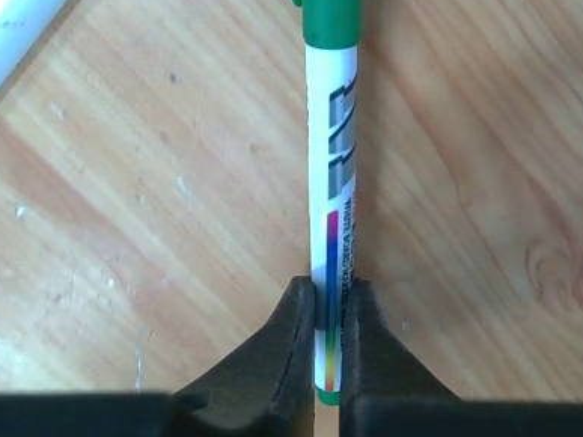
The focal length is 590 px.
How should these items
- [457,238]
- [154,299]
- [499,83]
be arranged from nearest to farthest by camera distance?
1. [499,83]
2. [457,238]
3. [154,299]

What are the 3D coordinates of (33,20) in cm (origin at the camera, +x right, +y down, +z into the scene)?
(-5.1, -4.0, 12.3)

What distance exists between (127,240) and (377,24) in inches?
3.37

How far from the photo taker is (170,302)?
16.8cm

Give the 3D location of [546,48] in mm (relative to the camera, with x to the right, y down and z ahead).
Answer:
(51, -34, 113)

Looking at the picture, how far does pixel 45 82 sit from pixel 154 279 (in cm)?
5.7

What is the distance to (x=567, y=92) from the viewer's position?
0.117 m

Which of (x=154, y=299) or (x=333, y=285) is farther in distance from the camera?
(x=154, y=299)

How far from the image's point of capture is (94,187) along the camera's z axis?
15.2cm

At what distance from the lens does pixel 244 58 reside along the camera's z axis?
5.00 inches

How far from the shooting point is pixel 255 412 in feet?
0.228

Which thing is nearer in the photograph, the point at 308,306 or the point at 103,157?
the point at 308,306

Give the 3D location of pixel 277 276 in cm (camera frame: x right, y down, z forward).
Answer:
(-0.3, 1.5, 15.6)

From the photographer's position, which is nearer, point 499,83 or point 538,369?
point 499,83

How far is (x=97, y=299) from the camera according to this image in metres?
0.172

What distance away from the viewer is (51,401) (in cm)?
3.5

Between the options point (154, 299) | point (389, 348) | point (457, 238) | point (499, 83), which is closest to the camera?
point (389, 348)

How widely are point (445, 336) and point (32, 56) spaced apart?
0.400 feet

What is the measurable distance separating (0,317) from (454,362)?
134mm

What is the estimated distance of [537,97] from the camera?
119 millimetres

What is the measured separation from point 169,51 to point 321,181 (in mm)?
43

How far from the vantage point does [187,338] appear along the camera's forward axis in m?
0.174

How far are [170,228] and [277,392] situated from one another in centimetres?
8.3
